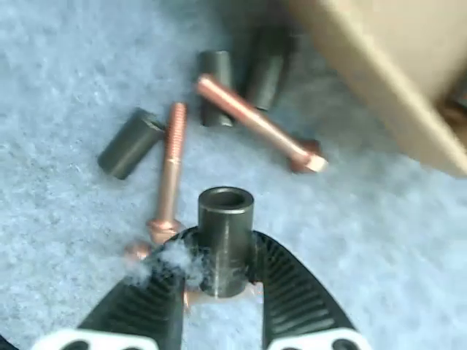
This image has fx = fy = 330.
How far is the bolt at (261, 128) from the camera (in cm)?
16.5
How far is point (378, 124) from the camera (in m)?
0.174
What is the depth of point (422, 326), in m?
0.211
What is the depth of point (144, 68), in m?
0.165
